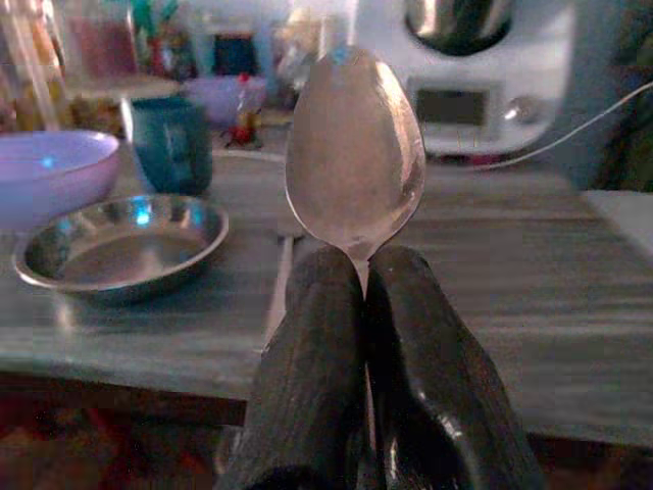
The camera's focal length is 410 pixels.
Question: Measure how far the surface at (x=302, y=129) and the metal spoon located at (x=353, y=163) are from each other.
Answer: 1.9 centimeters

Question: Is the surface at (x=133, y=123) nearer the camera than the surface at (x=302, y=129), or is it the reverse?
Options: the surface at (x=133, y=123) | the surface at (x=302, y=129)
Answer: the surface at (x=302, y=129)

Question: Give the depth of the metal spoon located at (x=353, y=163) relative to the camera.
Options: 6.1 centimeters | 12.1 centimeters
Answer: 12.1 centimeters

